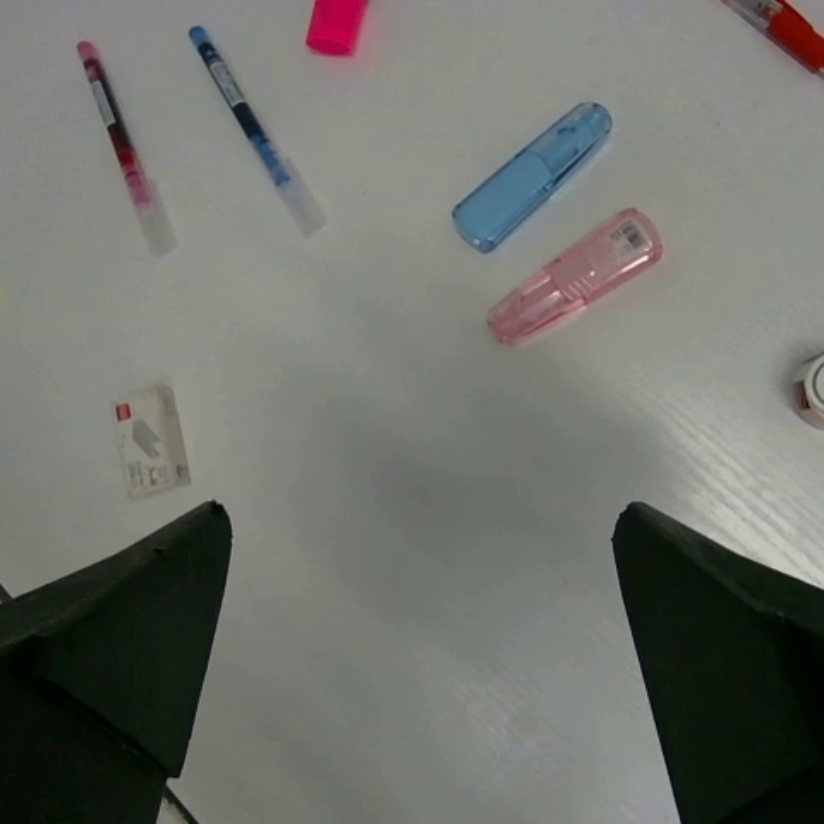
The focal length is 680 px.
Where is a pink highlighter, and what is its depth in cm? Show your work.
Location: (622, 248)
Opposite edges: (493, 334), (653, 226)
Size in the image = √((653 − 493)² + (334 − 226)²) = 193 px
Actual size ≈ 8.5 cm
Depth = focal length × actual size / size in the image = 680 × 8.5 / 193 = 29.9 cm
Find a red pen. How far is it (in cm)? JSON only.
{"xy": [150, 210], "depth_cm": 38.2}
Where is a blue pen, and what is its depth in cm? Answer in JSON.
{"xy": [290, 187], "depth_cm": 35.8}
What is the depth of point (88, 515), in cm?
38.5
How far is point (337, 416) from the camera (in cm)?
34.5
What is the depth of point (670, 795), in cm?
29.4
